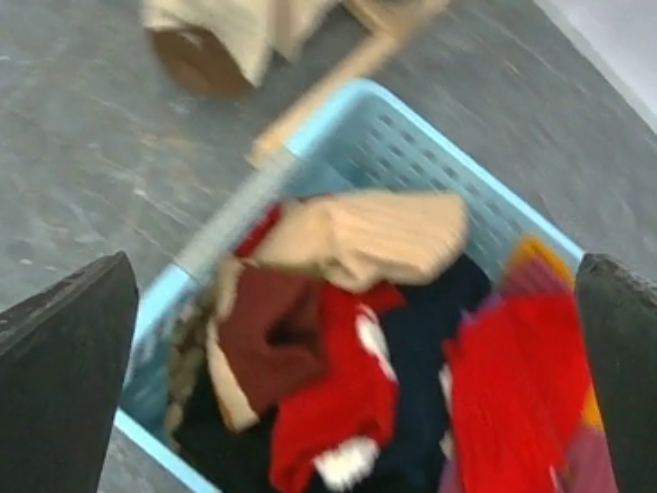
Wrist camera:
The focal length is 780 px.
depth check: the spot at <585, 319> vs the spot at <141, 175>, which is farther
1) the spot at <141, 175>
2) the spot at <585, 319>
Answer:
1
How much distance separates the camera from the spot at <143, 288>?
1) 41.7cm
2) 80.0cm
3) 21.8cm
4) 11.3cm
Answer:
1
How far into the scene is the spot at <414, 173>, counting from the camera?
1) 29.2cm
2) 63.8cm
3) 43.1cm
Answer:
3
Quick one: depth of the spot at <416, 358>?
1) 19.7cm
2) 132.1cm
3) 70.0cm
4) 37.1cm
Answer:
4
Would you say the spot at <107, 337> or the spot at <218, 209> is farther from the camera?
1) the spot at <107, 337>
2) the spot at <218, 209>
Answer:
2
